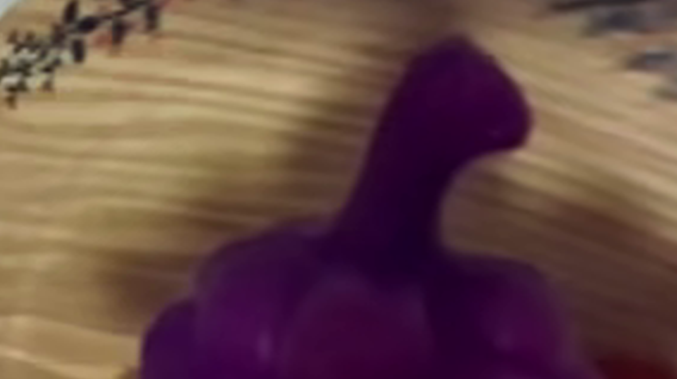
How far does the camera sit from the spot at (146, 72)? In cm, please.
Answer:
25.7
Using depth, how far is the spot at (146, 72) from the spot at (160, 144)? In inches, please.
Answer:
0.8
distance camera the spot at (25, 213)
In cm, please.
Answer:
26.8
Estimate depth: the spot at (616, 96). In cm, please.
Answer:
22.7
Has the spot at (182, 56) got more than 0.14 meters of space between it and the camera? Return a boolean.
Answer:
true
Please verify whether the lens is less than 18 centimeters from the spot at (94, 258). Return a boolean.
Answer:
false
